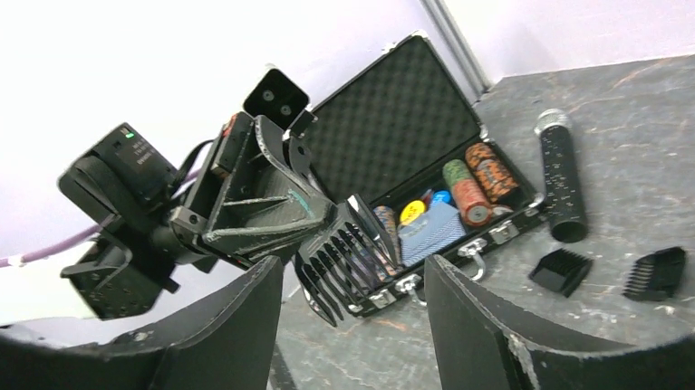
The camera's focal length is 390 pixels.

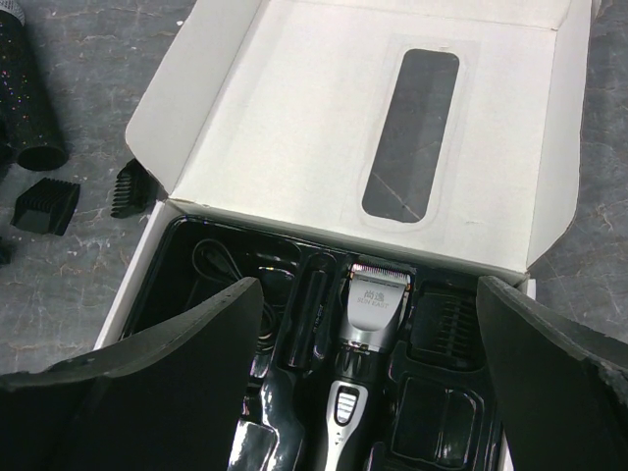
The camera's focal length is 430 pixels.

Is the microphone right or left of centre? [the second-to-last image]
right
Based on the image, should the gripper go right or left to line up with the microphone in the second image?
left
